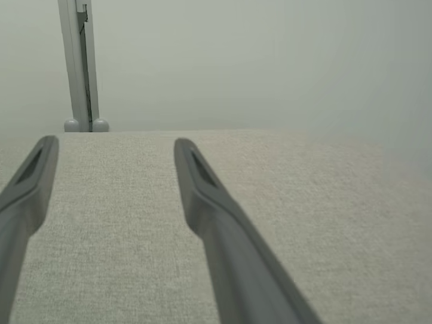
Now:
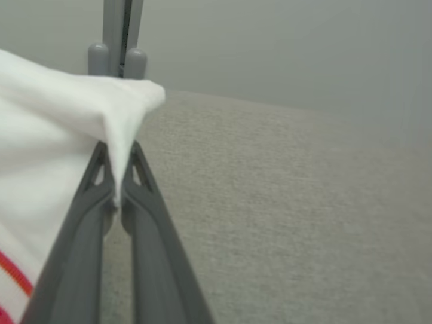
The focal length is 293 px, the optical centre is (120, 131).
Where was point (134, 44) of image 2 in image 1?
[97, 116]
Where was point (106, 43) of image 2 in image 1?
[76, 118]
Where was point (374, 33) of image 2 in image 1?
[259, 79]
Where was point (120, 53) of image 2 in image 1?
[88, 124]
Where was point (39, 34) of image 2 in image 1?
[26, 120]
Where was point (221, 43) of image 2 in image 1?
[158, 105]
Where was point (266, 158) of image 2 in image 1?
[160, 151]
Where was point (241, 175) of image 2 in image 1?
[143, 159]
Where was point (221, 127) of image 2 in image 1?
[137, 141]
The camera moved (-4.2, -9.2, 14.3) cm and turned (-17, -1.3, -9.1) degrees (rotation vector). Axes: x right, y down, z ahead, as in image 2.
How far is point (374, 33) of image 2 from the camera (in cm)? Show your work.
Same point in image 1: (259, 79)
Lens distortion: too large to triangulate
Depth ≈ 43.5 cm
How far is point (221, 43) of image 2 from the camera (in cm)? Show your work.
Same point in image 1: (158, 105)
Lens distortion: small
Corrected for the turn = (158, 105) rotated by (17, 1.3, 9.1) degrees = (179, 20)
Disparity in x = 179 - 221 = -42 px
Pixels from centre = 179 - 120 = 59 px
Depth = (focal length · move right - pixels from centre · move ahead) / disparity = (293 · (-4.2) - 59 · 14.3) / (-42) = (-1230.6 - 843.7) / (-42) = -2074.3 / (-42) = 49.4 cm
